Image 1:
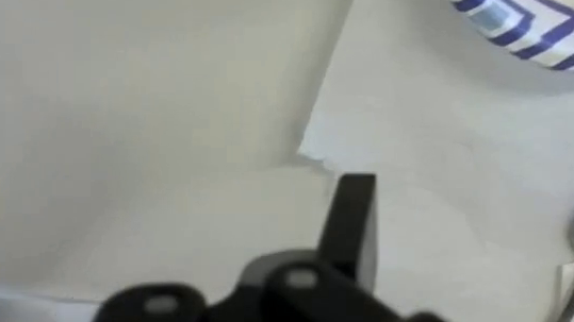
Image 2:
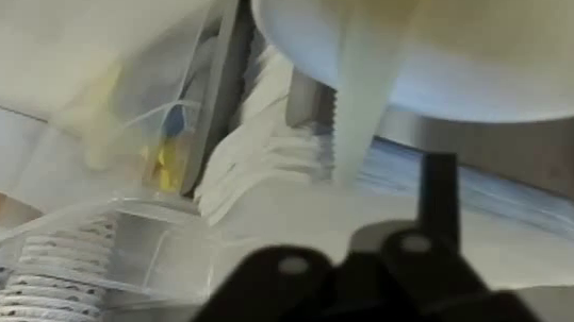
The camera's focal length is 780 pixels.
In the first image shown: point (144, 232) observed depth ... 0.365 metres.
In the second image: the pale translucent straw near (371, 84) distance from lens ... 0.190 metres.
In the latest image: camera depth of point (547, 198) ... 0.252 metres.
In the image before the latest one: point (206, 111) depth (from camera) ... 0.335 metres.
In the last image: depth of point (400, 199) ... 0.241 metres.
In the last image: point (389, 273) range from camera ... 0.117 metres.
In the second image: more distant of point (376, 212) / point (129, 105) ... Point (129, 105).
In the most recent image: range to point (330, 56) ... 0.185 metres.
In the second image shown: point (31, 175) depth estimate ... 0.619 metres.
